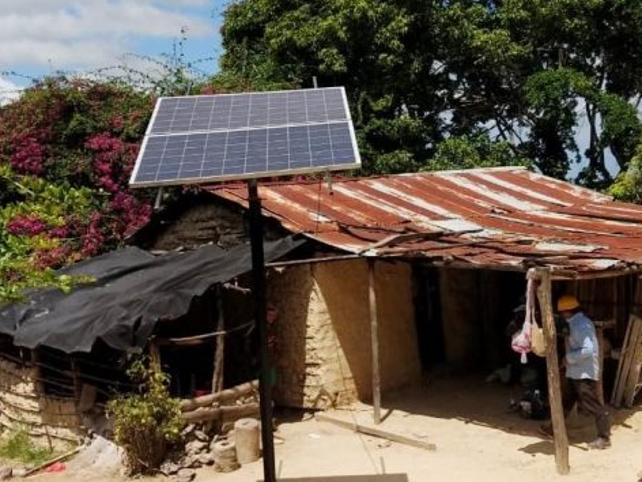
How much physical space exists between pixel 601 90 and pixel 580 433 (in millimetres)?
12728

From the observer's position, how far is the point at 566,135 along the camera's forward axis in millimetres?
20640

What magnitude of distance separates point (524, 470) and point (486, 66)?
13713 millimetres

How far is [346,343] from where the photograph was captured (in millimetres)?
10657

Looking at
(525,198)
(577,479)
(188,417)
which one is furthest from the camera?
(525,198)

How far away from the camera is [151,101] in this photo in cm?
1848

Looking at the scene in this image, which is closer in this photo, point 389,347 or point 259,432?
point 259,432

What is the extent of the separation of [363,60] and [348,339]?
31.2ft

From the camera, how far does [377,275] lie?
11233 millimetres

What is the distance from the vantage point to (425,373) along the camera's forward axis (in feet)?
40.0

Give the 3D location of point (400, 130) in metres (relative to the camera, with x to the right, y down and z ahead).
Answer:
(1.83, -2.56, 18.89)

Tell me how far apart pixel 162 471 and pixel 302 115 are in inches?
170

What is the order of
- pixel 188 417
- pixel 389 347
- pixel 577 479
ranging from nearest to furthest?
pixel 577 479 < pixel 188 417 < pixel 389 347

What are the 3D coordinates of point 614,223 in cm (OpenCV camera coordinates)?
(441, -26, 1252)

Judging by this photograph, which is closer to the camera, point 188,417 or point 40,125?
point 188,417

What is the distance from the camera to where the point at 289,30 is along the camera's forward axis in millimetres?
18182

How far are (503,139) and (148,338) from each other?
14773 millimetres

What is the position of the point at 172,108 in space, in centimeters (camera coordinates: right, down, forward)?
(-135, -120, 730)

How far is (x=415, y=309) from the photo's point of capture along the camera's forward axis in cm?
1235

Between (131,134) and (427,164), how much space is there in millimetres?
6962

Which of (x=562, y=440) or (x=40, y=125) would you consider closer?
(x=562, y=440)

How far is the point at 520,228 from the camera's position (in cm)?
1181

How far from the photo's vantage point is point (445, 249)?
9.81 m
